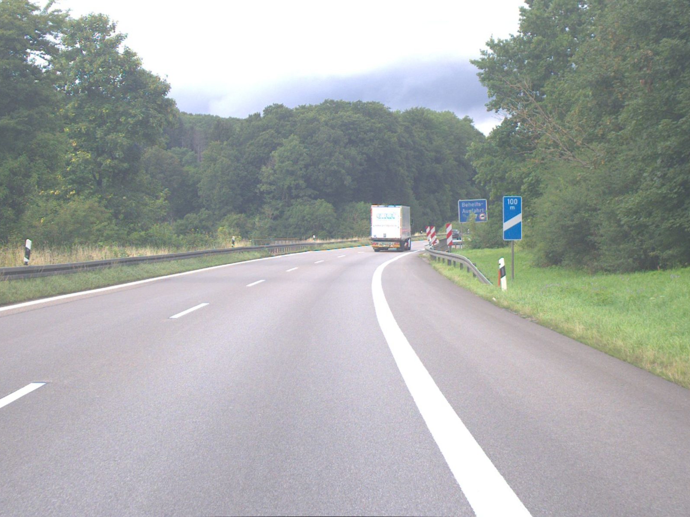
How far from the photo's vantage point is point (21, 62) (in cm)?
4558

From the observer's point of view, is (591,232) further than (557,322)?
Yes

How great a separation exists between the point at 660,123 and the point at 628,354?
20564 mm

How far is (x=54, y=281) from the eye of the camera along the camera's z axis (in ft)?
118

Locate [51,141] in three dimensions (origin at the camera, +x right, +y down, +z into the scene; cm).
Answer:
(-948, -378, 4754)

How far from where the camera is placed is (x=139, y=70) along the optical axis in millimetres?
76283

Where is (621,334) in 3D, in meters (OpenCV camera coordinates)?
(3.97, 1.09, 21.34)

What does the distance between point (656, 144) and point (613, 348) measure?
27.1 metres

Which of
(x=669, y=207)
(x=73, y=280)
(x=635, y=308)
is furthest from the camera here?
(x=669, y=207)

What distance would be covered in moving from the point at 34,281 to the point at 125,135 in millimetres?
37452

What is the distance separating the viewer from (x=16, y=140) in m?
46.6

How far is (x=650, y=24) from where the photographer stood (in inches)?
1526

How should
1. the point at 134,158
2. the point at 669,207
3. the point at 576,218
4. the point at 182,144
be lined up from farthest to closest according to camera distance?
the point at 182,144 → the point at 134,158 → the point at 576,218 → the point at 669,207

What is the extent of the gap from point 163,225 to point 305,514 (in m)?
65.4

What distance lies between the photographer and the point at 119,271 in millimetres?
45481

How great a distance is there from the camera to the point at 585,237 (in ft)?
160

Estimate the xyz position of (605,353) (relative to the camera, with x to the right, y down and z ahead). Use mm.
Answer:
(3397, 1237, 19354)

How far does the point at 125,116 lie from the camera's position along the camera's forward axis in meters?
72.5

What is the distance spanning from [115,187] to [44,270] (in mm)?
35201

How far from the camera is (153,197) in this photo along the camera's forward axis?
76341 mm

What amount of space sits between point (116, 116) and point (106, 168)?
5034mm

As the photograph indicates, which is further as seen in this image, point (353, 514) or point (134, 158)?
point (134, 158)
